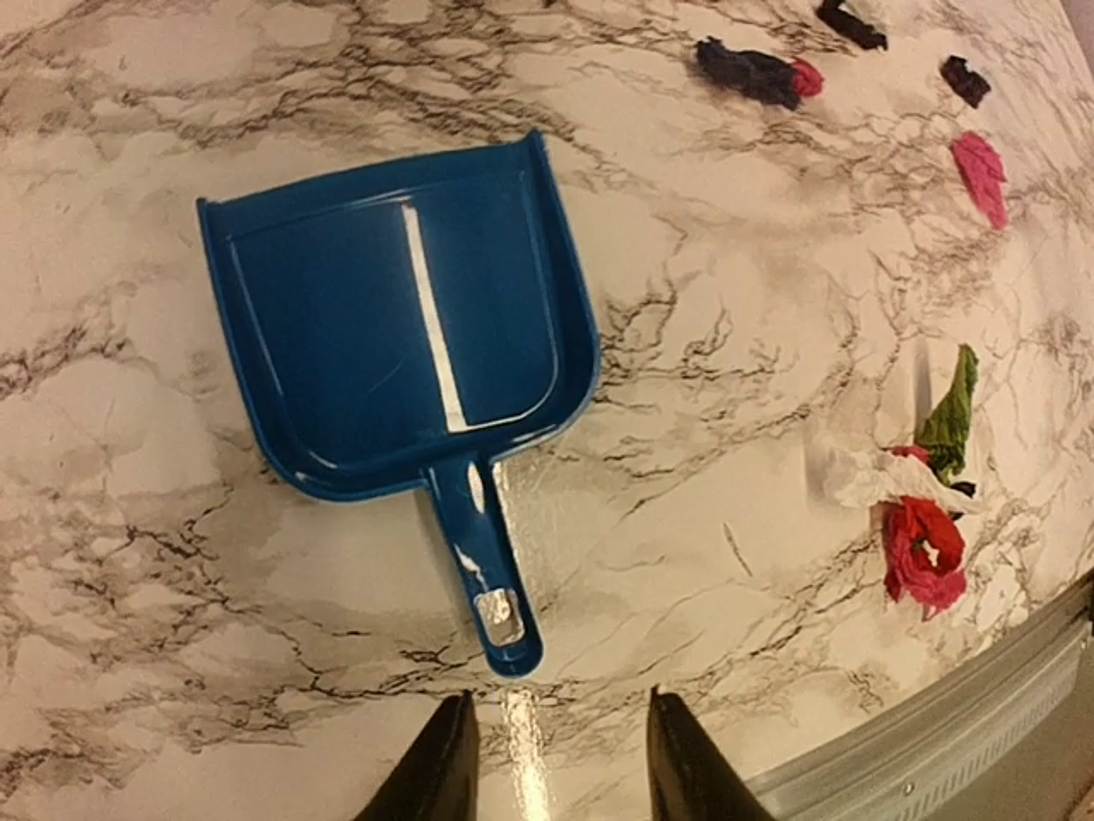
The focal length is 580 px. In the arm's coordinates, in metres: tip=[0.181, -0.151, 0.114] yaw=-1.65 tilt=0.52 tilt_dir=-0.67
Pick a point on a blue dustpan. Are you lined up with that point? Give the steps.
Blue dustpan: pixel (404, 300)
Where the gripper would land: (472, 578)
Error right in the picture ≈ -0.022 m
Error up in the picture ≈ 0.096 m
Picture right, in the arm's axes = (cos(yaw), sin(yaw)) = (cos(-1.65), sin(-1.65)) = (-0.079, -0.997)
Picture up, in the arm's axes = (-sin(yaw), cos(yaw)) = (0.997, -0.079)
Move = error right × picture right + error up × picture up = -0.022 × (-0.079, -0.997) + 0.096 × (0.997, -0.079) = (0.097, 0.014) m
Target = tip + move = (0.181, -0.151) + (0.097, 0.014) = (0.278, -0.137) m
Distance to move = √(0.097² + 0.014²) = 0.098 m
Lined up (within 0.02 m)? 0.098 ≥ 0.02, so no
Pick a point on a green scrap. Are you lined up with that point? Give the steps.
Green scrap: pixel (944, 435)
Where the gripper would land: (472, 578)
Error right in the picture ≈ 0.233 m
Error up in the picture ≈ 0.043 m
Picture right, in the arm's axes = (cos(yaw), sin(yaw)) = (cos(-1.65), sin(-1.65)) = (-0.079, -0.997)
Picture up, in the arm's axes = (-sin(yaw), cos(yaw)) = (0.997, -0.079)
Move = error right × picture right + error up × picture up = 0.233 × (-0.079, -0.997) + 0.043 × (0.997, -0.079) = (0.024, -0.236) m
Target = tip + move = (0.181, -0.151) + (0.024, -0.236) = (0.205, -0.387) m
Distance to move = √(0.024² + (-0.236)²) = 0.237 m
Lined up (within 0.02 m)? 0.237 ≥ 0.02, so no
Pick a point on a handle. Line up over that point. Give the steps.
Handle: pixel (462, 483)
Where the gripper would land: (472, 578)
Error right in the picture ≈ -0.003 m
Error up in the picture ≈ 0.034 m
Picture right, in the arm's axes = (cos(yaw), sin(yaw)) = (cos(-1.65), sin(-1.65)) = (-0.079, -0.997)
Picture up, in the arm's axes = (-sin(yaw), cos(yaw)) = (0.997, -0.079)
Move = error right × picture right + error up × picture up = -0.003 × (-0.079, -0.997) + 0.034 × (0.997, -0.079) = (0.034, 0.000) m
Target = tip + move = (0.181, -0.151) + (0.034, 0.000) = (0.215, -0.151) m
Distance to move = √(0.034² + 0.000²) = 0.034 m
Lined up already (within 0.02 m)? 0.034 ≥ 0.02, so no
